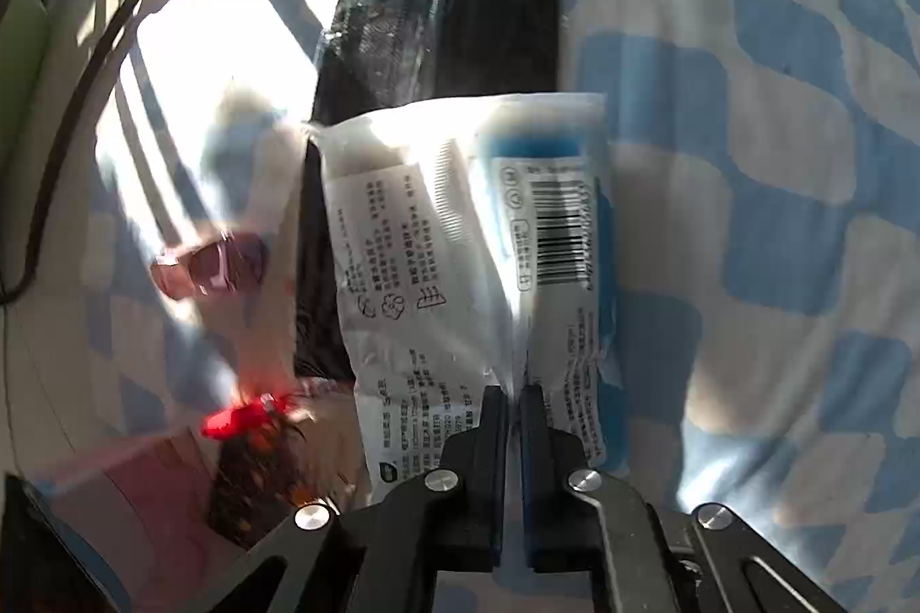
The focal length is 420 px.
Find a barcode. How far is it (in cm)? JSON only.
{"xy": [564, 209], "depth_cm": 11.4}
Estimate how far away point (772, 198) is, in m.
0.127
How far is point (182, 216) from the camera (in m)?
0.129
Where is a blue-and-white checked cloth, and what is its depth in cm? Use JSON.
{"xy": [831, 182], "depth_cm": 12.5}
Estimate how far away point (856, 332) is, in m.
0.131
